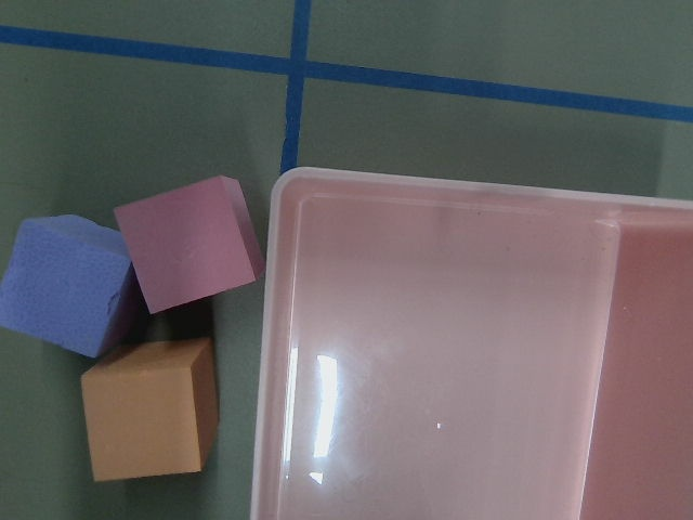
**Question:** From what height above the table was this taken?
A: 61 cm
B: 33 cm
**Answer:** B

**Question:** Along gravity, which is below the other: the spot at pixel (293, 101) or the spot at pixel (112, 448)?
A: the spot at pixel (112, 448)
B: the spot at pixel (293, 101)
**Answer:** B

